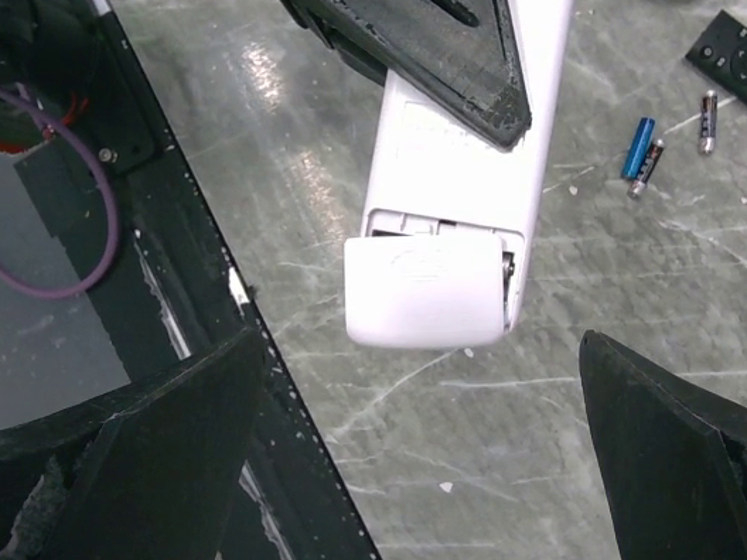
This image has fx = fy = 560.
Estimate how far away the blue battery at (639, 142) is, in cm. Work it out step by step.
Physical span: about 4.4 cm
Edges: (628, 178), (648, 117)
Span in pixels = sqrt((648 - 628)^2 + (178 - 117)^2) = 64 px
Depth = focal length * physical span / span in pixels = 560 * 4.4 / 64 = 38.5 cm
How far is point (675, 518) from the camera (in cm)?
8.8
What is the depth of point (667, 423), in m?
0.091
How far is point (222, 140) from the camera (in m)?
0.427
